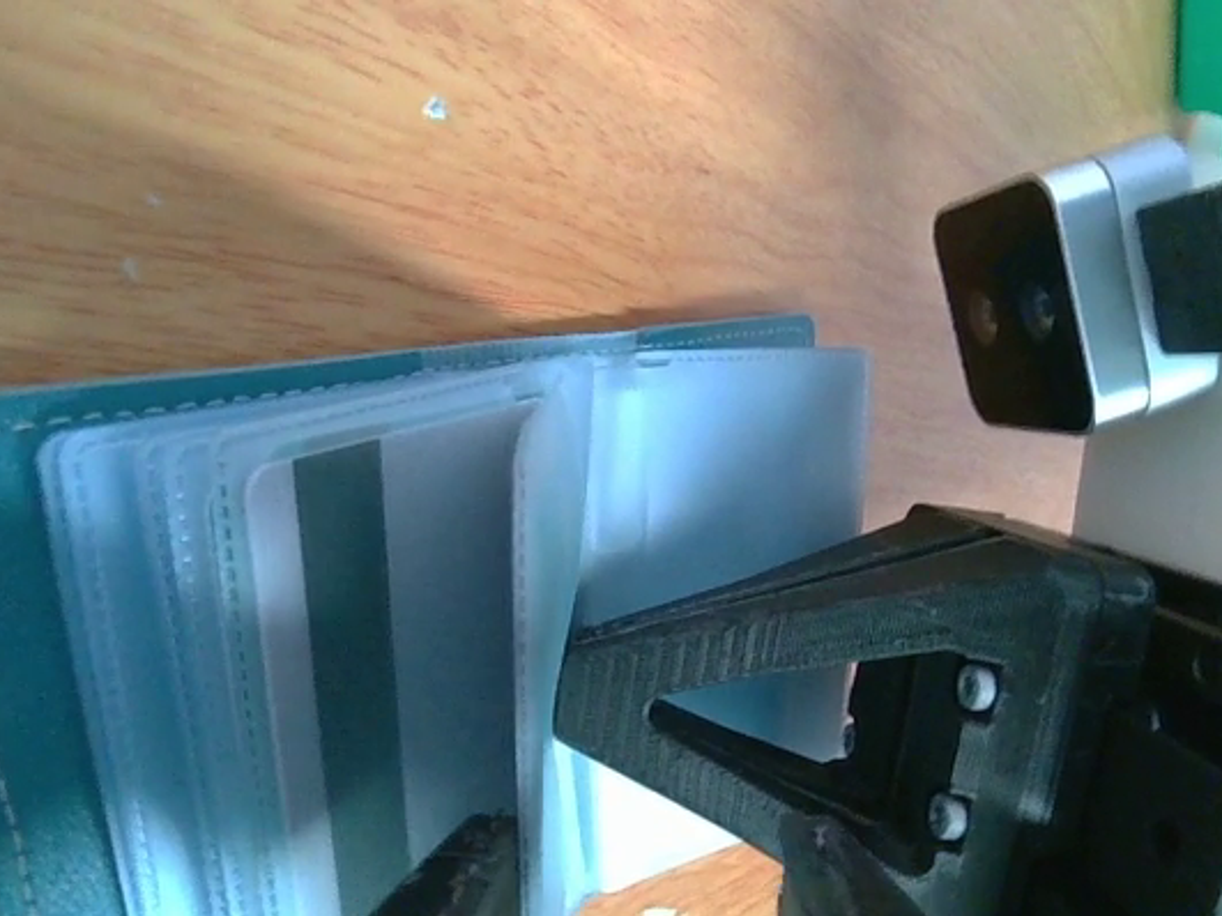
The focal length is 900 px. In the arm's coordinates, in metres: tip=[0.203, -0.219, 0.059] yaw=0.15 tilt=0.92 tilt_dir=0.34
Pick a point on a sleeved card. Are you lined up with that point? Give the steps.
Sleeved card: pixel (350, 691)
Spot straight below the gripper: (392, 732)
Offset right in the image ≈ -0.006 m
Offset up in the image ≈ 0.008 m
Image right, in the arm's axes = (cos(yaw), sin(yaw)) = (cos(0.15), sin(0.15)) = (0.989, 0.149)
Image up, in the arm's axes = (-sin(yaw), cos(yaw)) = (-0.149, 0.989)
Move = offset right × image right + offset up × image up = -0.006 × (0.989, 0.149) + 0.008 × (-0.149, 0.989) = (-0.007, 0.007) m
Goal = tip + move = (0.203, -0.219) + (-0.007, 0.007) = (0.196, -0.212) m
Length of the move = √((-0.007)² + 0.007²) = 0.010 m
Lined up (within 0.02 m)? 0.010 < 0.02, so yes
